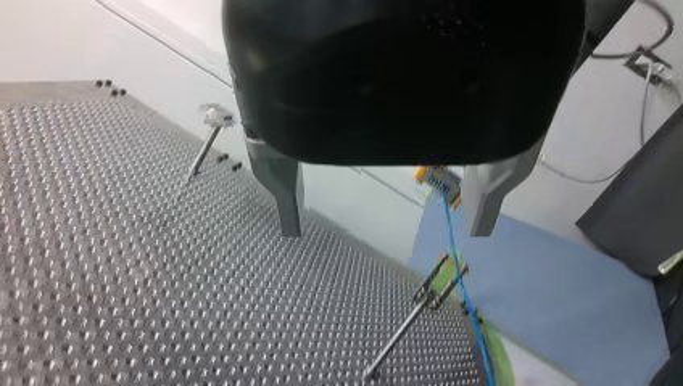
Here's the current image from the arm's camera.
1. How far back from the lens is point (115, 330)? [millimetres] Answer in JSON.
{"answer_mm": 395}
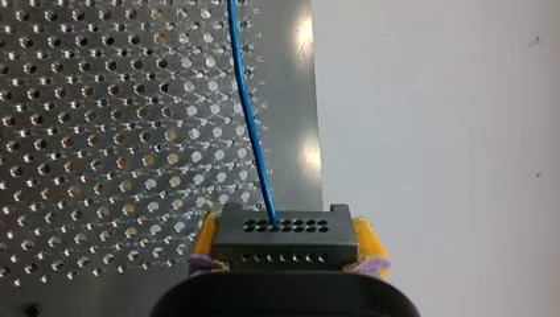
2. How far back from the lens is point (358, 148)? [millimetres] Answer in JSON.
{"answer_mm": 390}
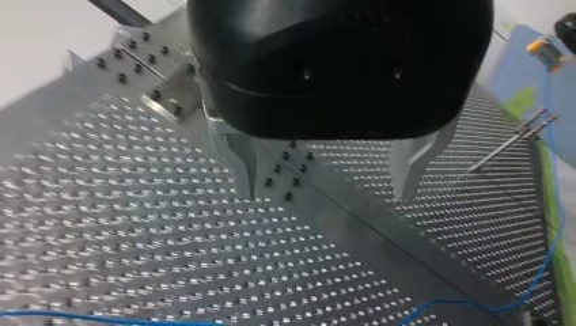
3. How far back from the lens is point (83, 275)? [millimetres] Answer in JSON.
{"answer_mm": 340}
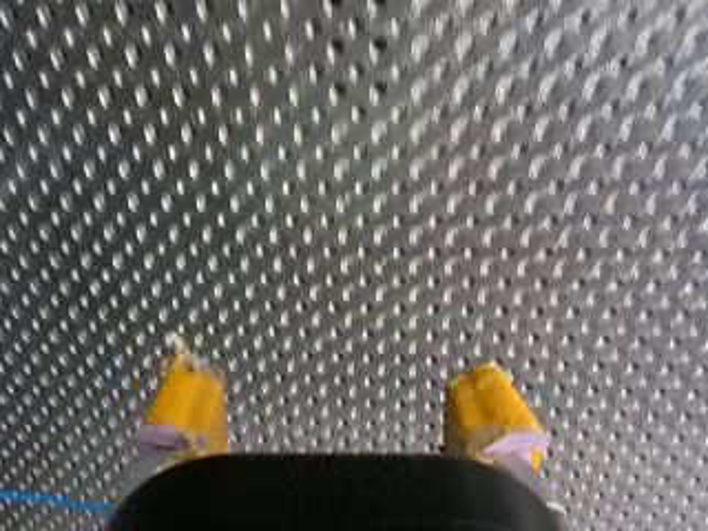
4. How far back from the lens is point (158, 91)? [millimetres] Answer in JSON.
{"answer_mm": 339}
